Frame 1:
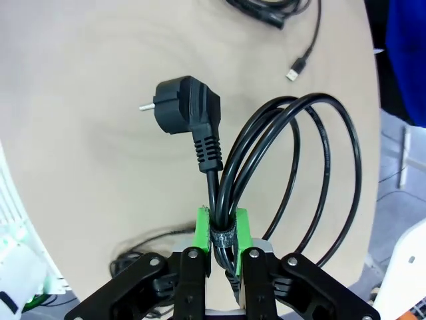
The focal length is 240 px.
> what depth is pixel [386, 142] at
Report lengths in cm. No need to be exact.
139 centimetres
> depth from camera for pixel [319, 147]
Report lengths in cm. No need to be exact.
33 centimetres
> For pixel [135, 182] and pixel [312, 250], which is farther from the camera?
pixel [312, 250]
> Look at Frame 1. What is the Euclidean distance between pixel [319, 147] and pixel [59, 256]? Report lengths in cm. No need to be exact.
45 centimetres
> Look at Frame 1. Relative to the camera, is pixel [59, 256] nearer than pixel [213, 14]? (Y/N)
N
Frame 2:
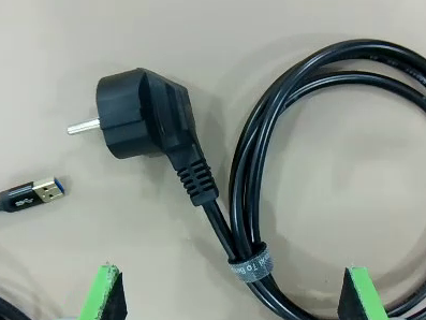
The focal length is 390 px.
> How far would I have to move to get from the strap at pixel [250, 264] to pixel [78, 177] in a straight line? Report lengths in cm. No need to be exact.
9 centimetres
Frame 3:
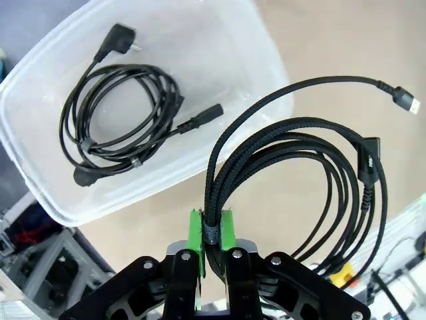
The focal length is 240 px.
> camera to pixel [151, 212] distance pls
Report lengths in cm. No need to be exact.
41 centimetres
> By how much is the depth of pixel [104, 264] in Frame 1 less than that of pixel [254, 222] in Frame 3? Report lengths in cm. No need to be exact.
9 centimetres
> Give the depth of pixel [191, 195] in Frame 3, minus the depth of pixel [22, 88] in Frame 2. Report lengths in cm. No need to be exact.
22 centimetres
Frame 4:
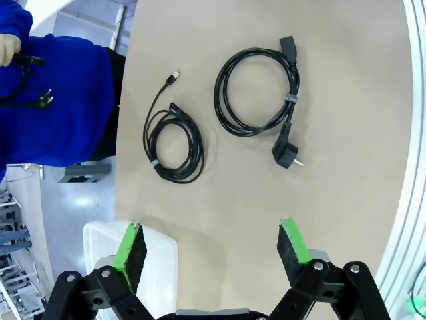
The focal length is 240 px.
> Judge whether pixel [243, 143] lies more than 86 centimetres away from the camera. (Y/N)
N
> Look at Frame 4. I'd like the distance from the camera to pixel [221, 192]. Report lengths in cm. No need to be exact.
44 centimetres
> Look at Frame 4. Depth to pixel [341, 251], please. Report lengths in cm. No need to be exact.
34 centimetres
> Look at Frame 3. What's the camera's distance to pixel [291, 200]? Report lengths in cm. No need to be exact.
41 centimetres
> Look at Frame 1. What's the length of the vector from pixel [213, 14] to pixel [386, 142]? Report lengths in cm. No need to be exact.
168 centimetres
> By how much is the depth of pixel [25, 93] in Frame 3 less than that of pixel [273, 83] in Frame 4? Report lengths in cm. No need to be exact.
13 centimetres
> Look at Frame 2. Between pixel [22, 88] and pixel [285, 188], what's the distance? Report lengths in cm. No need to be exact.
14 centimetres
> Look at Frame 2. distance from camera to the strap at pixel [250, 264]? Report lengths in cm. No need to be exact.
16 centimetres
